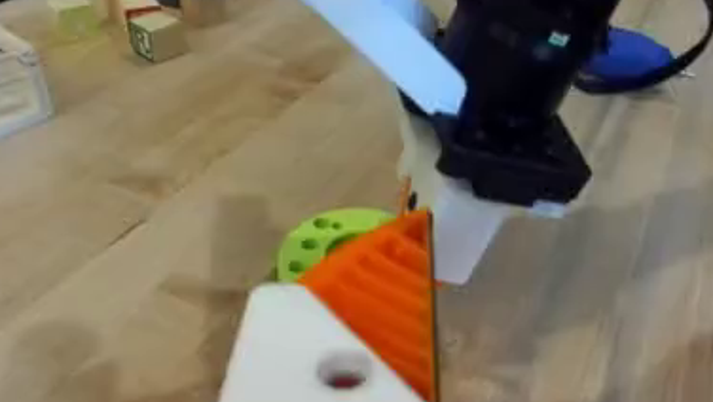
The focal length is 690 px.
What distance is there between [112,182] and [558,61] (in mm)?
317

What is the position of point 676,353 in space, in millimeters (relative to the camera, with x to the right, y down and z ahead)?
(173, 83, 358)

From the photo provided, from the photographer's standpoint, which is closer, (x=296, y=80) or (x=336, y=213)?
(x=336, y=213)

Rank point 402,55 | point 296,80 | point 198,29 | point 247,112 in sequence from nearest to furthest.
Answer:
1. point 402,55
2. point 247,112
3. point 296,80
4. point 198,29

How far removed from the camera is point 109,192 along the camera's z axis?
0.454m

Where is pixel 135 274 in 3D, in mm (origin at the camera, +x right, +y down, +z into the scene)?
(-121, 40, 398)

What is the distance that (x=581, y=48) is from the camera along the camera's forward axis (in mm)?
244

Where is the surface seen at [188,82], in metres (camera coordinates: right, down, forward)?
(-0.132, -0.094, 0.569)

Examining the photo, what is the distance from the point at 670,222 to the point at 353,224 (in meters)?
0.218

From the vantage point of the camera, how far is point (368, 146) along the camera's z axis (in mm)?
507

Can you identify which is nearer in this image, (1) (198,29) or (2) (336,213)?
(2) (336,213)

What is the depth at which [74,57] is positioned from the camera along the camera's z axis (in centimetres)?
59.5

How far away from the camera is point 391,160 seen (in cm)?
49.4

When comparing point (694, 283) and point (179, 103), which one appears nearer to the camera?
point (694, 283)

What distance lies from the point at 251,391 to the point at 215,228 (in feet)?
0.929

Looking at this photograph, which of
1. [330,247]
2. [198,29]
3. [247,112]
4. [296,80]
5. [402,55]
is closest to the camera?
[402,55]

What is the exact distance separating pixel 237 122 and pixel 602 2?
341 millimetres

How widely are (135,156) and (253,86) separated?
124 mm

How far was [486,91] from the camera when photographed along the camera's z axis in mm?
254

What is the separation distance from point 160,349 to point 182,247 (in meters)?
0.076

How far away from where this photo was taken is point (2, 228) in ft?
1.391

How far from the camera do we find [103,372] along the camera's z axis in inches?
13.58

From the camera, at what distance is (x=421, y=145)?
0.893ft
